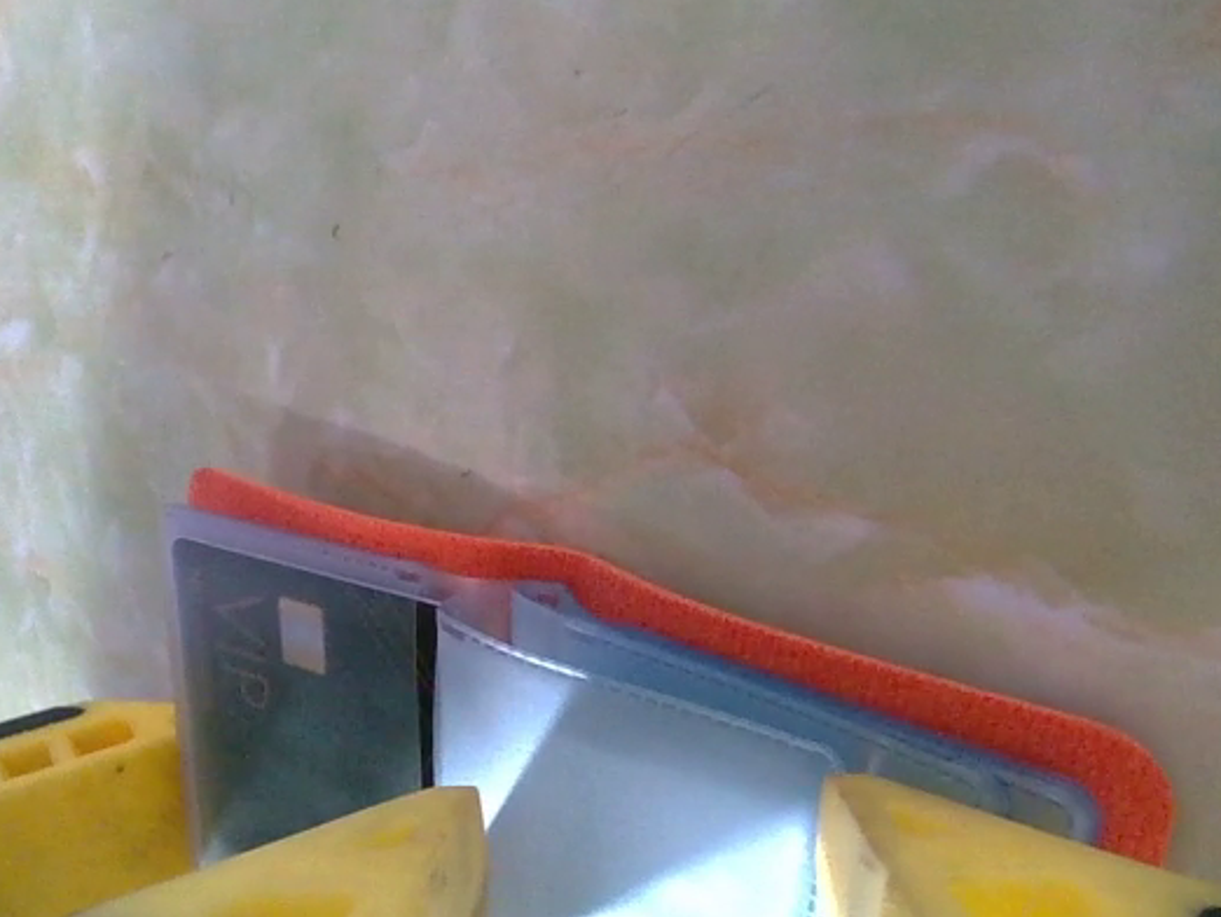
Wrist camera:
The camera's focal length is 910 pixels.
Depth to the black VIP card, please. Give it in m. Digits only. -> 0.141
